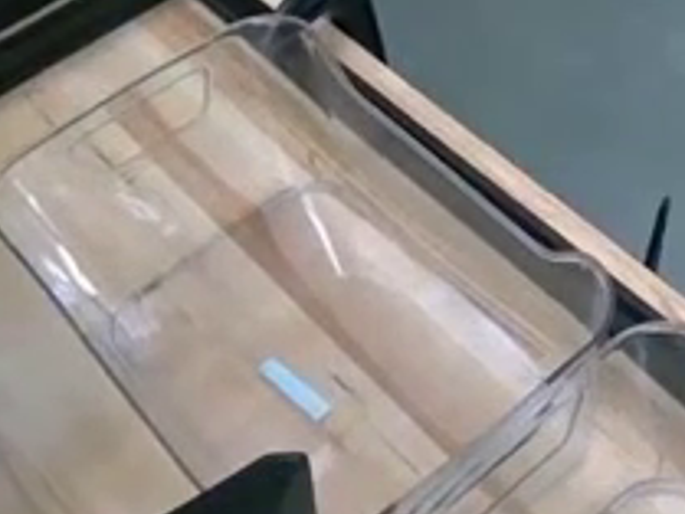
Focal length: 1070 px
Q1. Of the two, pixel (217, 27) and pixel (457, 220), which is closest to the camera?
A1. pixel (457, 220)

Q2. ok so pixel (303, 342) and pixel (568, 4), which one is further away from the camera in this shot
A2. pixel (568, 4)

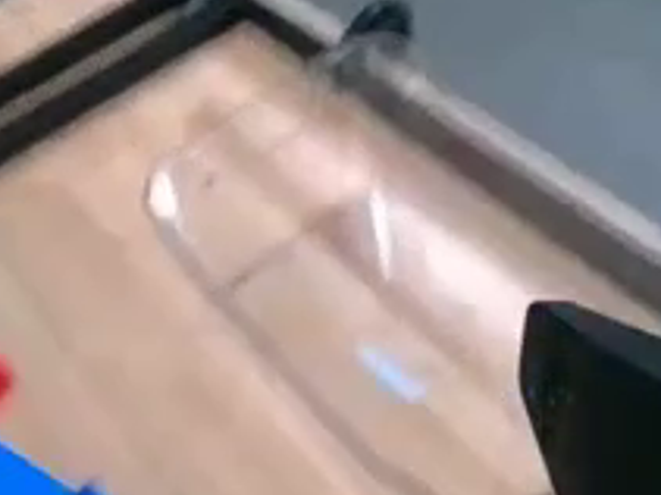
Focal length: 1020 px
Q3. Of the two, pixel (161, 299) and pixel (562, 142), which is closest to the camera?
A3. pixel (161, 299)

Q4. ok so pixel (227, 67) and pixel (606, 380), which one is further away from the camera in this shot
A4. pixel (227, 67)

